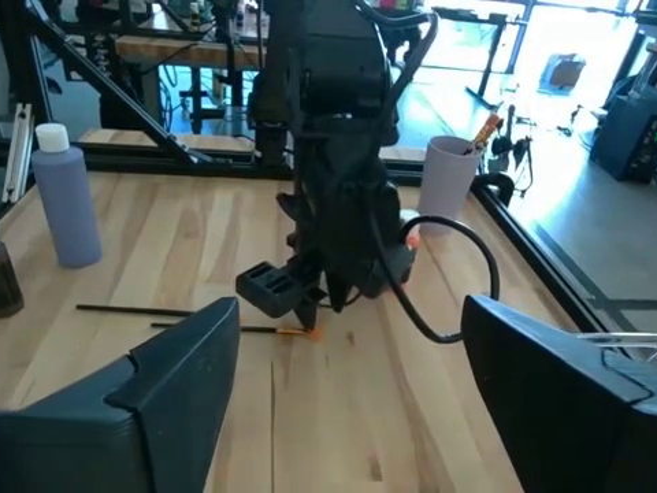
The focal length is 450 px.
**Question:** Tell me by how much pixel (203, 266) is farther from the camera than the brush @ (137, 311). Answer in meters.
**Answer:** 0.079 m

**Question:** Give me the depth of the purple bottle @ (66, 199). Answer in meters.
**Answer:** 0.465 m

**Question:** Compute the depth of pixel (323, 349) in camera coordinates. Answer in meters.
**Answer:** 0.455 m

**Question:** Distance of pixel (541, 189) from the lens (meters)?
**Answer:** 2.910 m

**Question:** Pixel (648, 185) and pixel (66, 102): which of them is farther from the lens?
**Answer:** Pixel (648, 185)

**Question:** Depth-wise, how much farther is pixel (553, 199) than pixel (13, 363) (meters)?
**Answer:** 2.415 m

